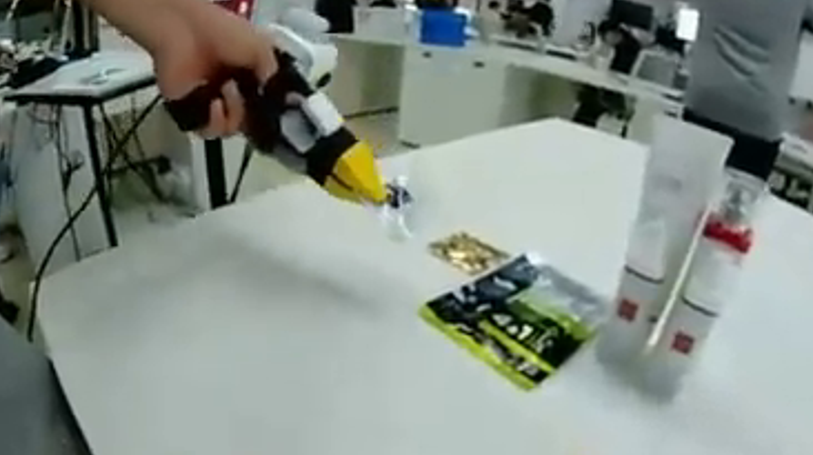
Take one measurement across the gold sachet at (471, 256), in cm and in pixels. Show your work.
Real size ≈ 6.5 cm
Opposite edges: (439, 240), (493, 267)
Size in pixels = √((493 − 439)² + (267 − 240)²) = 60 px
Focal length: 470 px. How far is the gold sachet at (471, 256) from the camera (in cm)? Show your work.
Depth = focal length × real size / size in pixels = 470 × 6.5 / 60 = 50.9 cm
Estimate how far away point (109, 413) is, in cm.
25.8
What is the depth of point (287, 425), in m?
0.276
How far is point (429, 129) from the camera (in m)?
3.075
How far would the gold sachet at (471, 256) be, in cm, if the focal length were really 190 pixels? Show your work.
Depth = focal length × real size / size in pixels = 190 × 6.5 / 60 = 20.6 cm
